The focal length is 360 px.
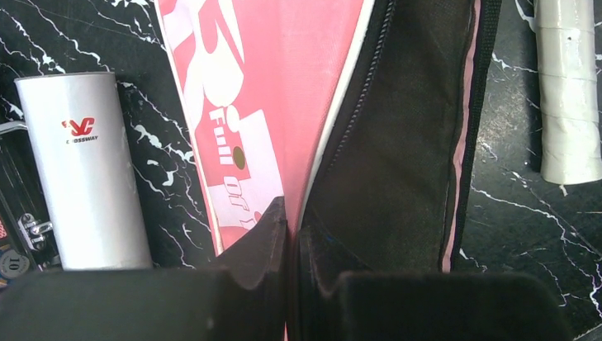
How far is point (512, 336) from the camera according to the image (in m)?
0.03

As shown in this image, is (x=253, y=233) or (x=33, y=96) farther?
(x=33, y=96)

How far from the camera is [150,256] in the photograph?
0.33 metres

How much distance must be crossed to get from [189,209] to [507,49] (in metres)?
0.27

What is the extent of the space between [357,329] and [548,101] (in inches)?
9.04

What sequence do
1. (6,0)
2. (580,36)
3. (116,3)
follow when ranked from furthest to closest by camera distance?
(6,0) > (116,3) > (580,36)

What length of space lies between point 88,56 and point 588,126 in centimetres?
36.2

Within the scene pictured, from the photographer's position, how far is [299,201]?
11.2 centimetres

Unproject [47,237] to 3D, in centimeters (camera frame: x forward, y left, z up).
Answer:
(32.9, 23.6, -6.2)

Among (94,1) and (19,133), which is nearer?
(94,1)

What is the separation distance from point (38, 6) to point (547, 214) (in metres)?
0.43

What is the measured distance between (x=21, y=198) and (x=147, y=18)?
0.20 metres

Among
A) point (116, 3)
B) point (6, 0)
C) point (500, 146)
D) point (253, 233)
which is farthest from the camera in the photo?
point (6, 0)

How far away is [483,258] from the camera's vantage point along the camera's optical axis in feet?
0.84

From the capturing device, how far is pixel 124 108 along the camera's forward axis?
302 mm

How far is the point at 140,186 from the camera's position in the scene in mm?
319

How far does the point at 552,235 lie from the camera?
0.24 meters

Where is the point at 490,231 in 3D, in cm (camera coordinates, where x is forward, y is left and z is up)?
(25.1, -13.3, -4.3)

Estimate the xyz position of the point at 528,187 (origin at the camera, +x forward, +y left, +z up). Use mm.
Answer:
(238, -151, -11)

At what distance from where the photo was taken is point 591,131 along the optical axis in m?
0.20

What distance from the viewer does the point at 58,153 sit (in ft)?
0.82

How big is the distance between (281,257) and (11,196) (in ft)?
1.13

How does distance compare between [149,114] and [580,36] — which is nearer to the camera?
[580,36]
